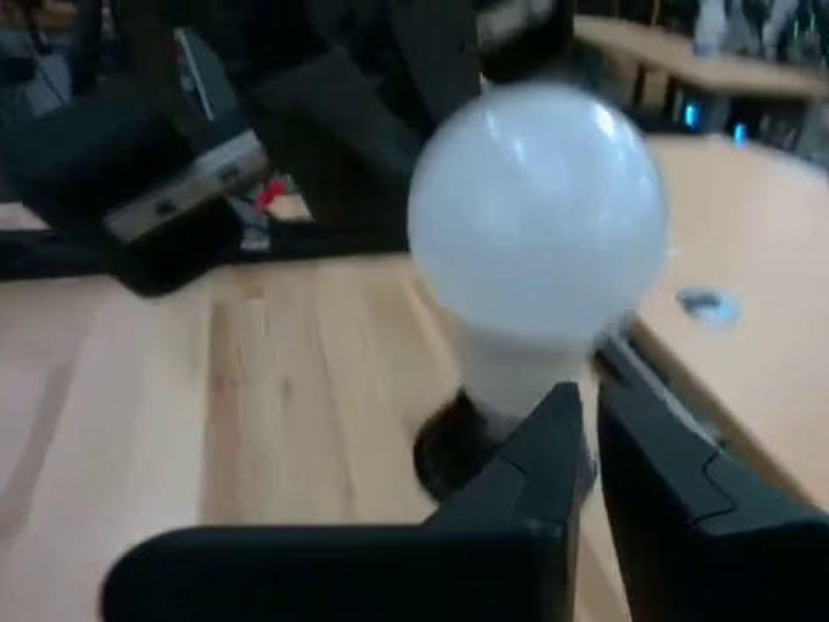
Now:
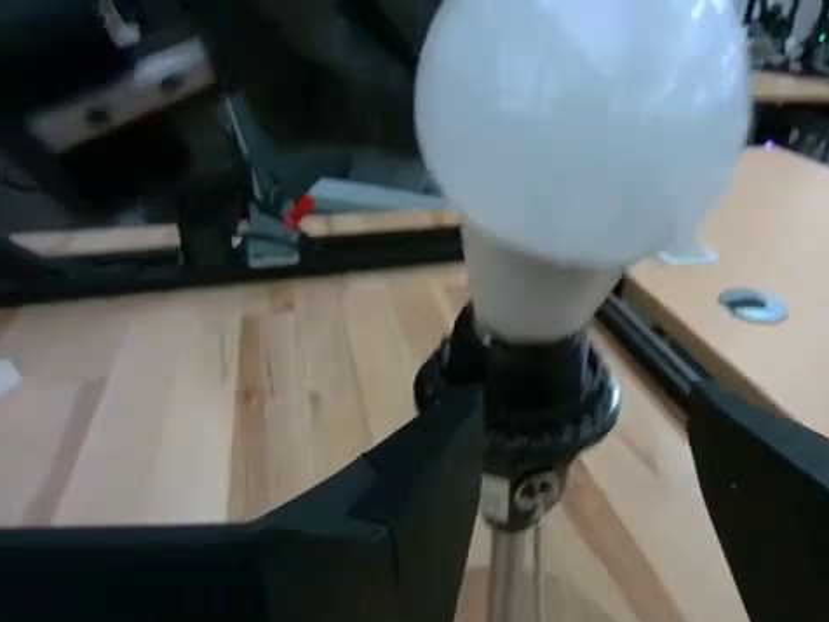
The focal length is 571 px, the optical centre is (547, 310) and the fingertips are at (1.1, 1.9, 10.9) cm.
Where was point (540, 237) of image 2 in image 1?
[509, 322]
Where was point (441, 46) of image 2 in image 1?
[429, 182]
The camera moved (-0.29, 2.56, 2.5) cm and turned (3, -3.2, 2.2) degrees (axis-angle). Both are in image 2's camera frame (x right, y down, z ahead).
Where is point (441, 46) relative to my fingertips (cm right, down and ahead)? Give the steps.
In image 1: (429, 182)
Lens distortion: small
Without the rotation = (429, 182) rotated by (-3, 3.2, -2.2) degrees = (459, 218)
Parallax in y = 218 − 46 = 172 px
Pixels from centre = 218 − 310 = -92 px
Depth = (focal length × move down − pixels from centre × move ahead) / parallax = (571 × 2.56 − (-92) × 2.5) / 172 = (1461.76 − (-230)) / 172 = 1691.76 / 172 = 9.8 cm
Right of the camera = (x − centre x) × depth / focal length = (441 − 547) × 9.8 / 571 = -1.8 cm
Down from the camera = (y − centre y) × depth / focal length = (46 − 310) × 9.8 / 571 = -4.5 cm
From the fingertips = (right, down, depth) − fingertips = (-1.8, -4.5, 9.8) − (1.1, 1.9, 10.9) = (-2.9, -6.4, -1.1) cm
Between the fingers? no
